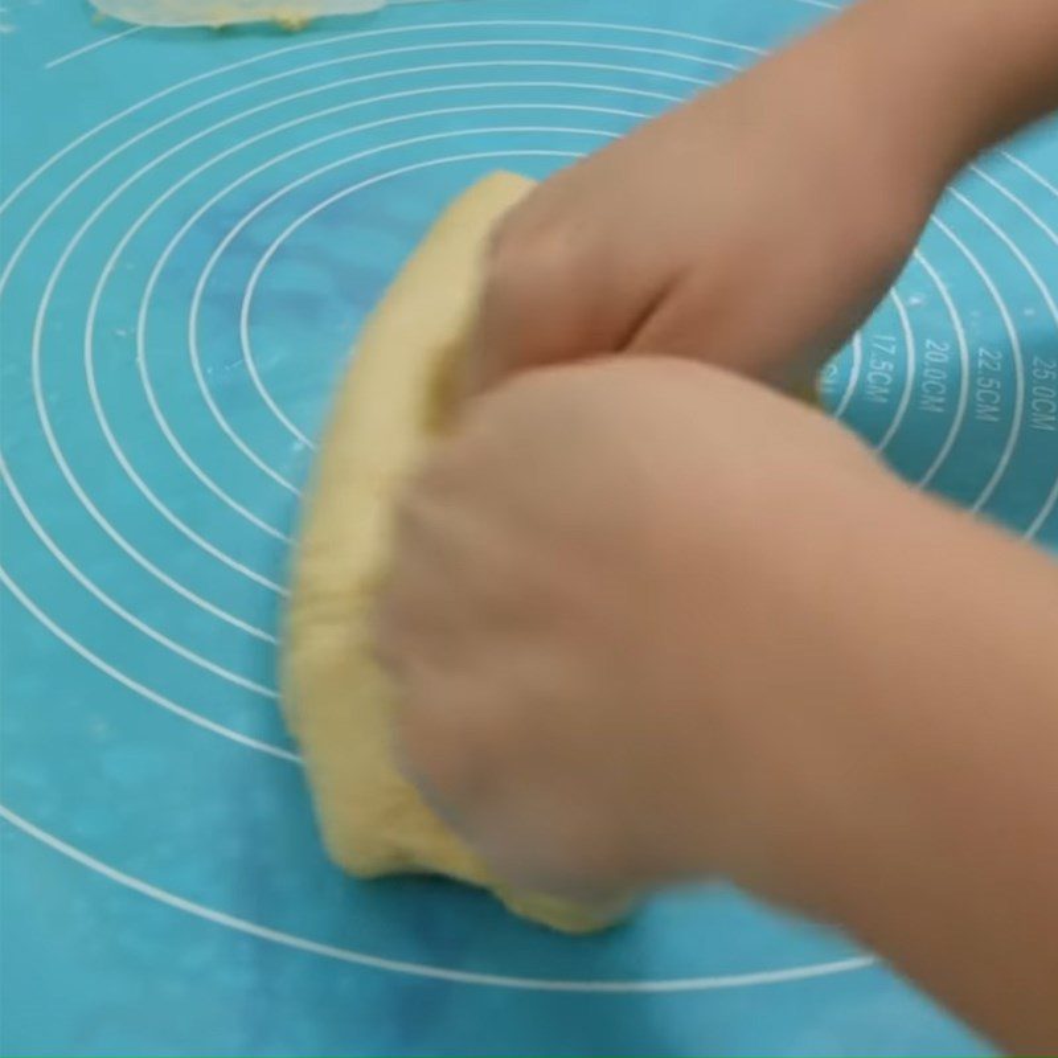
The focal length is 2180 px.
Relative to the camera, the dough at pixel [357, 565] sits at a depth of 44.3 cm.
